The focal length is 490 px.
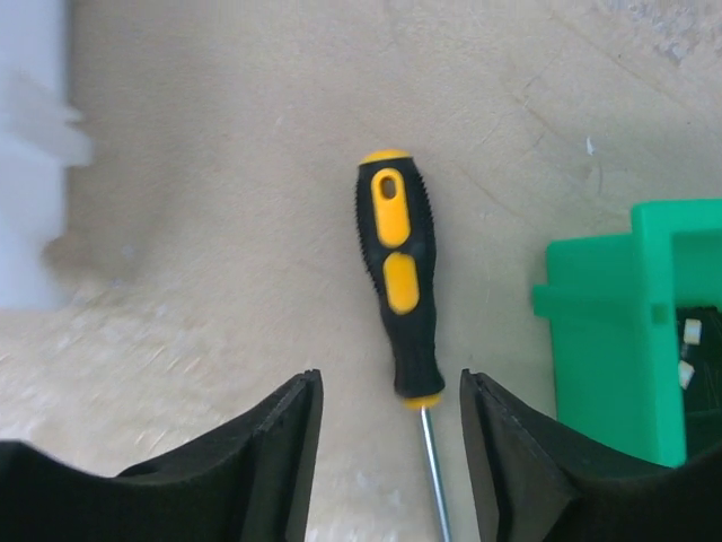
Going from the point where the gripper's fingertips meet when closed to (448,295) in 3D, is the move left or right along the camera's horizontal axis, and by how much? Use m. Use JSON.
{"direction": "right", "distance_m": 0.031}

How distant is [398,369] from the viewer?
0.659 feet

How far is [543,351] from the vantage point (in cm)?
22.5

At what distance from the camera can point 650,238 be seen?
0.146 metres

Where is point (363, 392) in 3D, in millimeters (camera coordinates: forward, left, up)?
(212, -2, -53)

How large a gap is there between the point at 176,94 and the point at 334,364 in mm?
127

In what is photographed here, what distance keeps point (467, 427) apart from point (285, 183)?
4.91 inches

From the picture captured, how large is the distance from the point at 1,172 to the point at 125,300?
7.6 cm

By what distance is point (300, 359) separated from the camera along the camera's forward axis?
208mm

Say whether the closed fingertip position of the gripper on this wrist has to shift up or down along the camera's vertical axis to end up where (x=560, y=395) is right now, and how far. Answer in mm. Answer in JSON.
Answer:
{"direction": "down", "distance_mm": 20}

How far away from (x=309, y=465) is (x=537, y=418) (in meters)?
0.059

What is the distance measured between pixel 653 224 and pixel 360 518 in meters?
0.166

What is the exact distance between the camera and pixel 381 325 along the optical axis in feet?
0.701

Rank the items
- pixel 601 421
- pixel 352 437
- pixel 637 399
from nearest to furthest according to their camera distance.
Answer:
pixel 637 399 → pixel 601 421 → pixel 352 437

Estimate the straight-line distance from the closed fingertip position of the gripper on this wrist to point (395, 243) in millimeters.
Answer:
63

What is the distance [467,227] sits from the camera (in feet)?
0.722

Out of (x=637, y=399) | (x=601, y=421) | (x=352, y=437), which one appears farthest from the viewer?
(x=352, y=437)

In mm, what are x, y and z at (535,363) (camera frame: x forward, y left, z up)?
(225, -82, -43)

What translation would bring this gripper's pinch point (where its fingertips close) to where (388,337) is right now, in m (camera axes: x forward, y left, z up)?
(0.068, -0.004, 0.009)

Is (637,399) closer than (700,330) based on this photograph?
Yes

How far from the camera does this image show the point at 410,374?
0.649 feet

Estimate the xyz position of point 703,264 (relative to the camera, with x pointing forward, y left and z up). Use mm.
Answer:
(230, -171, 3)

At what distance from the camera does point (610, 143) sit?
9.14 inches

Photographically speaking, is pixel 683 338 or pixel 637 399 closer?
pixel 637 399

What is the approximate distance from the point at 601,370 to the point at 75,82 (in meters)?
0.230

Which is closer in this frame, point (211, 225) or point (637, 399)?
point (637, 399)

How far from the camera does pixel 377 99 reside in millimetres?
214
